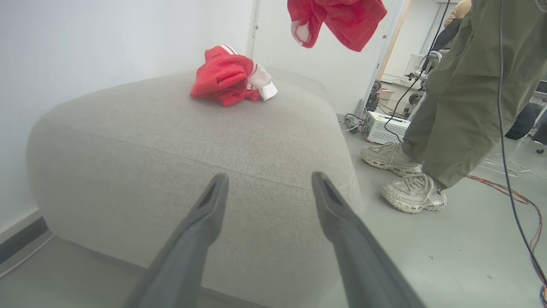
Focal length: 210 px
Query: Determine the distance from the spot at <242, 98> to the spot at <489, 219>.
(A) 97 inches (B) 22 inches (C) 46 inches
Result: C
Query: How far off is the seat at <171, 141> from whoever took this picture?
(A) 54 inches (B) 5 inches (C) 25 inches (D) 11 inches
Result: D
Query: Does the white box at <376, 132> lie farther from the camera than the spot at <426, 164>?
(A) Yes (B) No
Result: A
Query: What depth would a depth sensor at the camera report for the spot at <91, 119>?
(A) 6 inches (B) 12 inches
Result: B
